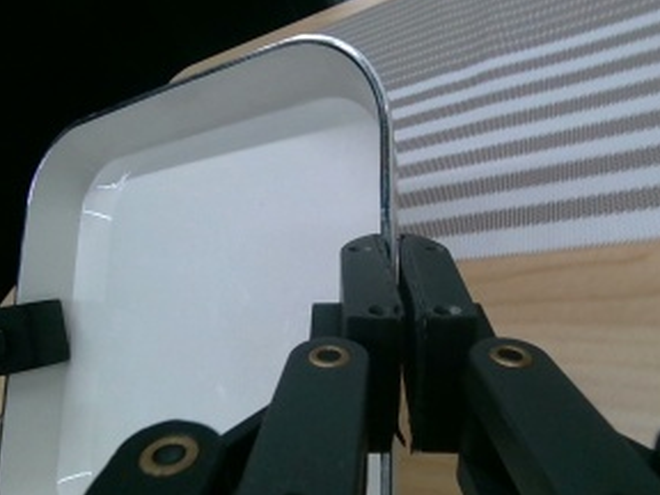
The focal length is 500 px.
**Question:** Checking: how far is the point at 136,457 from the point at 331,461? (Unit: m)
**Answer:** Approx. 0.02 m.

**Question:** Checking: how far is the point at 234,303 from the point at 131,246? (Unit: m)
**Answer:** Approx. 0.06 m.

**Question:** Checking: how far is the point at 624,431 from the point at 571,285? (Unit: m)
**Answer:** Approx. 0.05 m.

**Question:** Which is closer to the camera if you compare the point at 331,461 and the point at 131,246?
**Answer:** The point at 331,461.

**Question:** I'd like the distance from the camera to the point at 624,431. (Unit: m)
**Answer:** Approx. 0.14 m.

